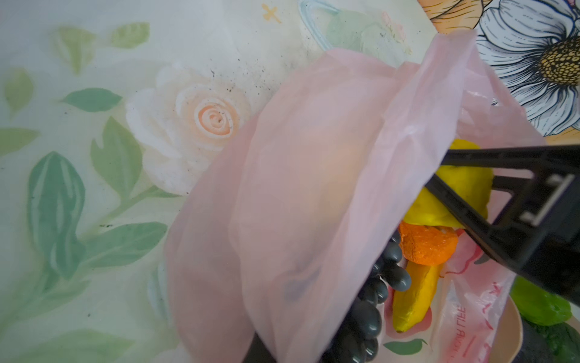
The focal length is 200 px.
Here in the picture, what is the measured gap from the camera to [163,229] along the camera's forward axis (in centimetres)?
13.5

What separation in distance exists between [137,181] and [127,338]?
3.40 inches

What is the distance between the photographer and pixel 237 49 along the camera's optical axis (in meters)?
0.188

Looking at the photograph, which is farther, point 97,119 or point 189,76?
point 189,76

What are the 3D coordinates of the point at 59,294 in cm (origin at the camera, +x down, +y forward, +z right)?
(6.0, 10.8, -11.9)

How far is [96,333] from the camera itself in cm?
11.2

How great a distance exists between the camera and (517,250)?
3.95 inches

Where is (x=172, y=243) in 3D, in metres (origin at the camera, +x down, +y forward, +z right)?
(0.043, 0.136, -0.074)

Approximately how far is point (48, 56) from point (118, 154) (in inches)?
2.67

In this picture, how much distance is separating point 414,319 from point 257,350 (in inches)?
7.63

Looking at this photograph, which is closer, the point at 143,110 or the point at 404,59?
the point at 143,110

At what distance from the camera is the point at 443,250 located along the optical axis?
16.3cm

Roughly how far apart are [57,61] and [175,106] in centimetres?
6.8

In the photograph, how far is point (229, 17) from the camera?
0.626 ft

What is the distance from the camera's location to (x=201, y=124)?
6.28 inches

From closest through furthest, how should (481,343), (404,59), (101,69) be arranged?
(101,69) < (481,343) < (404,59)

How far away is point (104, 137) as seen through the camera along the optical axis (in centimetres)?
13.0

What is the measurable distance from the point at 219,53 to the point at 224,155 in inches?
3.42

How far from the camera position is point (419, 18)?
15.32 inches

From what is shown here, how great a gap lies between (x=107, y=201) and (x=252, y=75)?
5.69 inches

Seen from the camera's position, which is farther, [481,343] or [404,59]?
[404,59]

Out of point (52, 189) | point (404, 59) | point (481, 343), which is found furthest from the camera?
point (404, 59)

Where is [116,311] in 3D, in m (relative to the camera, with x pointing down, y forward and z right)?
(0.074, 0.117, -0.096)
